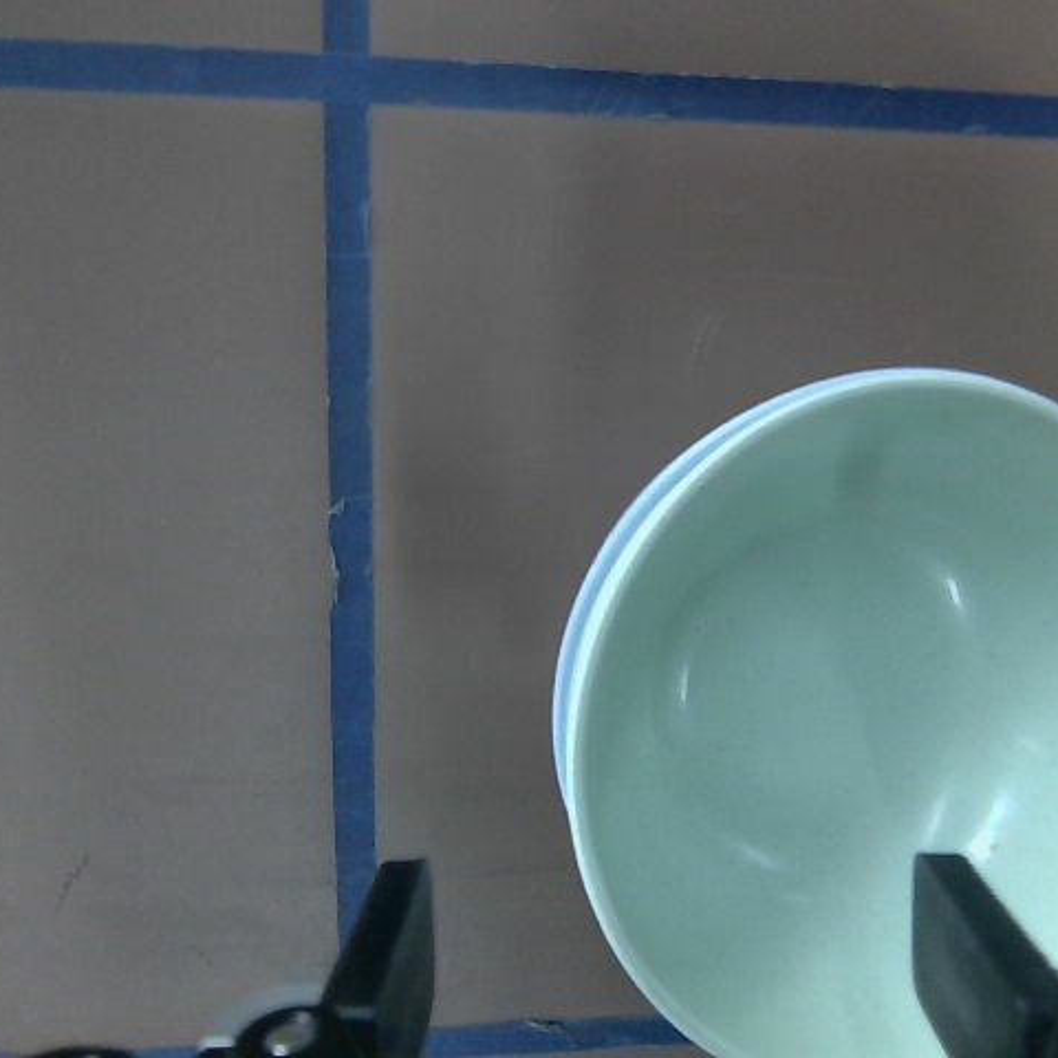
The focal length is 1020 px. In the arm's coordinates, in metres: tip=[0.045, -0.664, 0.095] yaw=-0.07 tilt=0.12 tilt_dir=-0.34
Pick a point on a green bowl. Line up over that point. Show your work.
Green bowl: pixel (904, 622)
Spot straight below the gripper: (610, 746)
Error right in the image ≈ 0.074 m
Error up in the image ≈ 0.021 m
Image right, in the arm's axes = (cos(yaw), sin(yaw)) = (cos(-0.07), sin(-0.07)) = (0.998, -0.070)
Image up, in the arm's axes = (-sin(yaw), cos(yaw)) = (0.070, 0.998)
Move = error right × image right + error up × image up = 0.074 × (0.998, -0.070) + 0.021 × (0.070, 0.998) = (0.075, 0.016) m
Target = tip + move = (0.045, -0.664) + (0.075, 0.016) = (0.120, -0.648) m
Distance to move = √(0.075² + 0.016²) = 0.077 m
Lined up before moving (within 0.02 m)? 0.077 ≥ 0.02, so no
